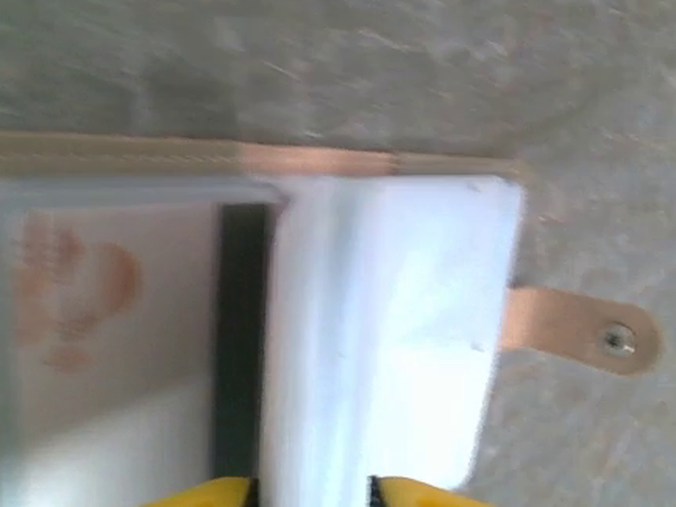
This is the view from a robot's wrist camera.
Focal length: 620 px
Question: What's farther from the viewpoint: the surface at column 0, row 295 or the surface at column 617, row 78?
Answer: The surface at column 617, row 78, I'd say.

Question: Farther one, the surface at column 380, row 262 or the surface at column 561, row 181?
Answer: The surface at column 561, row 181.

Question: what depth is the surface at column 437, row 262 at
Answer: 15.9 centimeters, roughly.

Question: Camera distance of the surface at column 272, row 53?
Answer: The camera is 12.0 centimeters from the surface at column 272, row 53.

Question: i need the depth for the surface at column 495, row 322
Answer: About 18.4 centimeters.

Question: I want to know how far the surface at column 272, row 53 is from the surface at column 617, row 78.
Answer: I'd say 14.9 centimeters.

